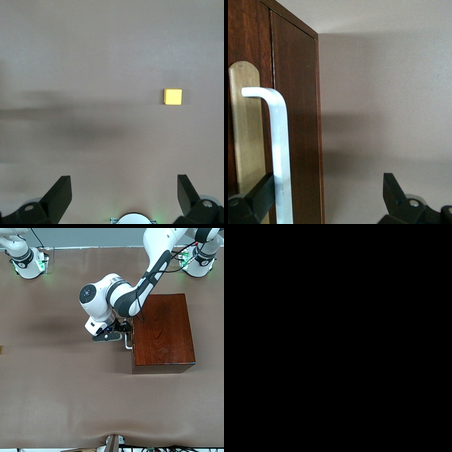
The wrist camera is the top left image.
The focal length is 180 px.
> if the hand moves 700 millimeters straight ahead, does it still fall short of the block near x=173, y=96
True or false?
False
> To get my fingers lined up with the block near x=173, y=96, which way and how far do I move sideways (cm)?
13.1 centimeters right
